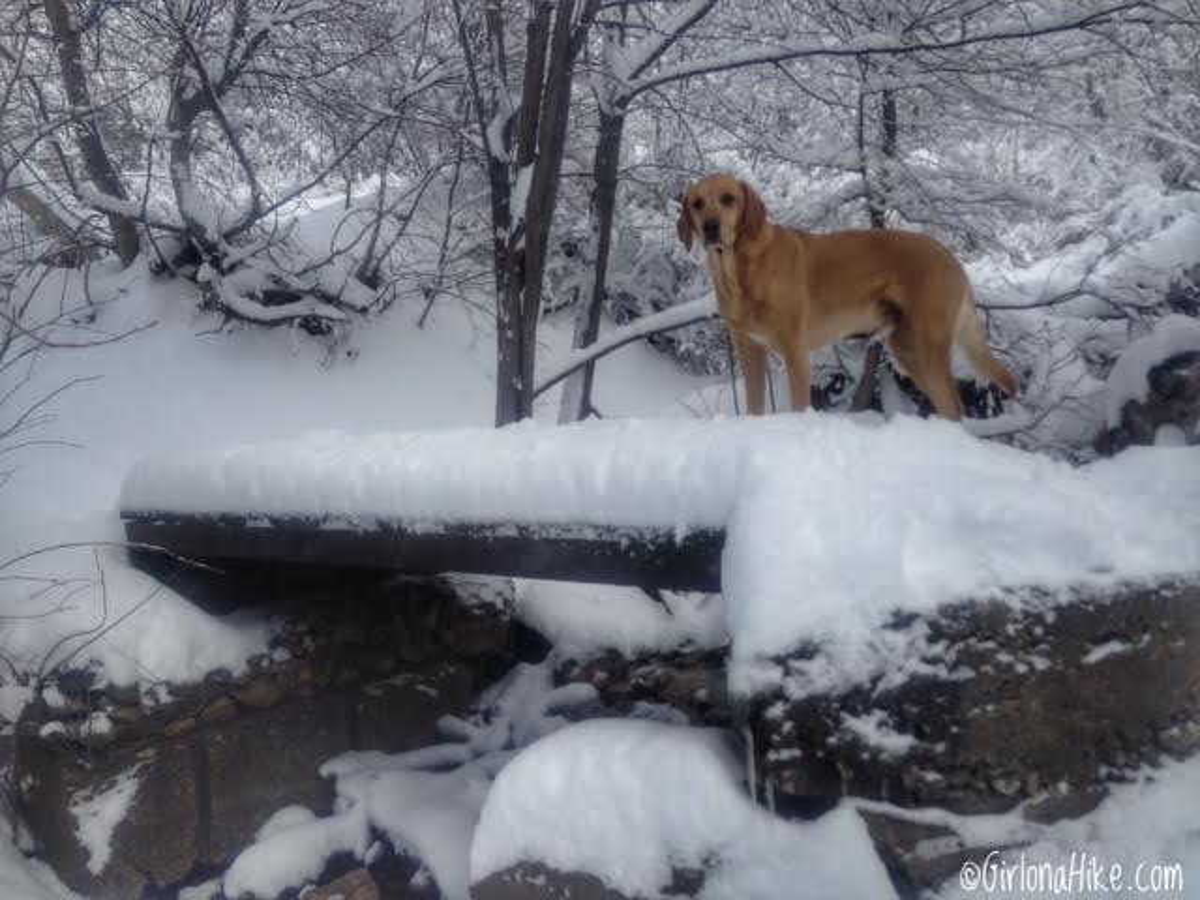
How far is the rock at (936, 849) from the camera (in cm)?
168.3
